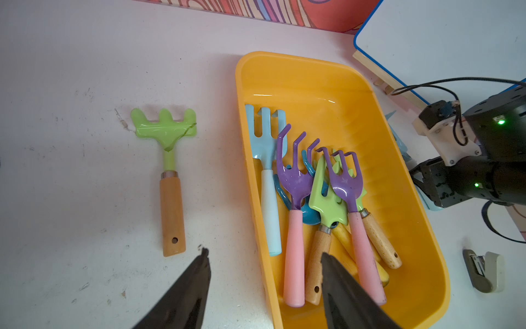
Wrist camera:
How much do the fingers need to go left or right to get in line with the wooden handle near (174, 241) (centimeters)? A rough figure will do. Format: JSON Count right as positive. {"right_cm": -10}
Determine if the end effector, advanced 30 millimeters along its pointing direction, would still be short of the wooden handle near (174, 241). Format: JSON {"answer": true}
